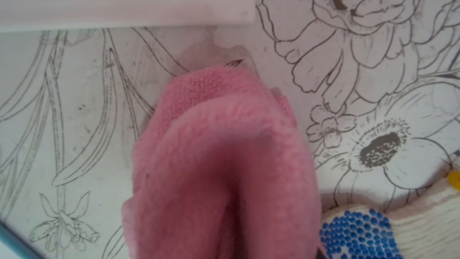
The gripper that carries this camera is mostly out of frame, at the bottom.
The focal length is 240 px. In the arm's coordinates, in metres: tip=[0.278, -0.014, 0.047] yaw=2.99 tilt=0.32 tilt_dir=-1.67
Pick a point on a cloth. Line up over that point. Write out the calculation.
Cloth: at (417, 256)
Going straight down, the gripper lands at: (237, 195)
Offset right in the image ≈ 0.100 m
Offset up in the image ≈ -0.029 m
Image right, in the arm's axes = (cos(yaw), sin(yaw)) = (cos(2.99), sin(2.99)) = (-0.989, 0.151)
Image up, in the arm's axes = (-sin(yaw), cos(yaw)) = (-0.151, -0.989)
Move = offset right × image right + offset up × image up = 0.100 × (-0.989, 0.151) + (-0.029) × (-0.151, -0.989) = (-0.095, 0.044) m
Goal = tip + move = (0.278, -0.014) + (-0.095, 0.044) = (0.183, 0.030) m
Distance to move = √((-0.095)² + 0.044²) = 0.105 m
Lined up to begin with (within 0.02 m)? 0.105 ≥ 0.02, so no
